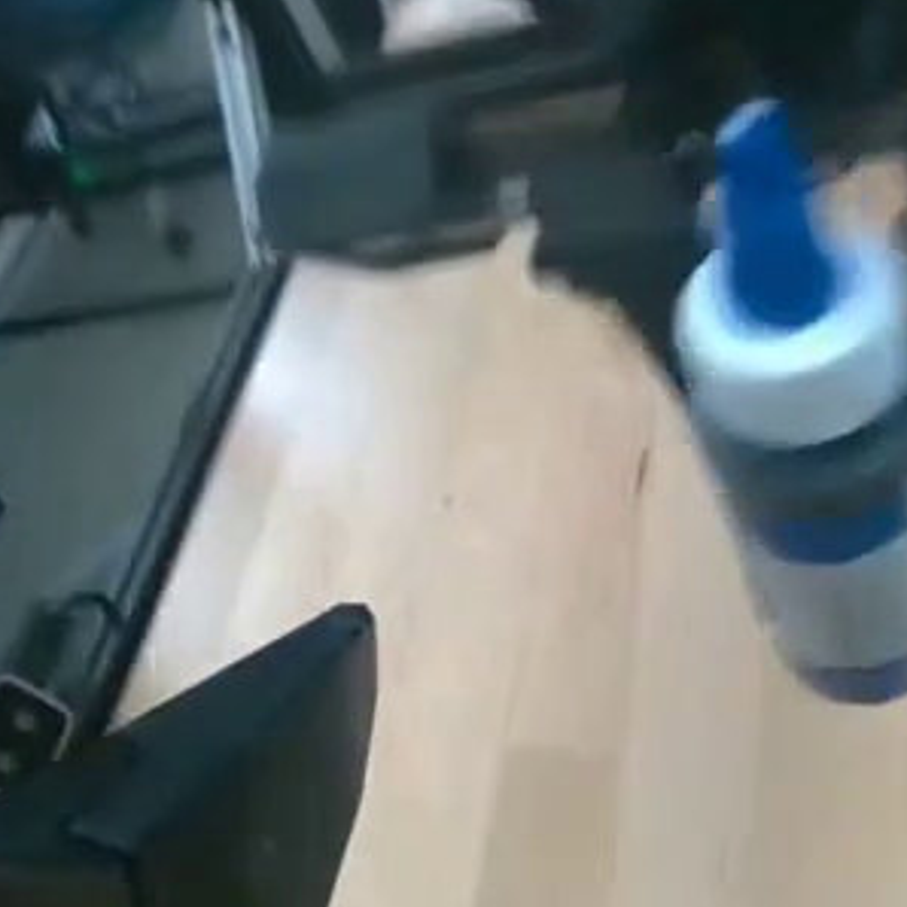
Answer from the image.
(1) Mirror this picture across its horizontal midline: is the bottle at (801, 324) now left or right of centre?
Solution: right
(2) If the arm's fingers were set just wide enough for the blue cap at (774, 251), would they be too wide for the bottle at (801, 324)?
Solution: no
(3) Which is less likely to get stuck when fed through a small hole, the bottle at (801, 324) or the blue cap at (774, 251)?
Solution: the blue cap
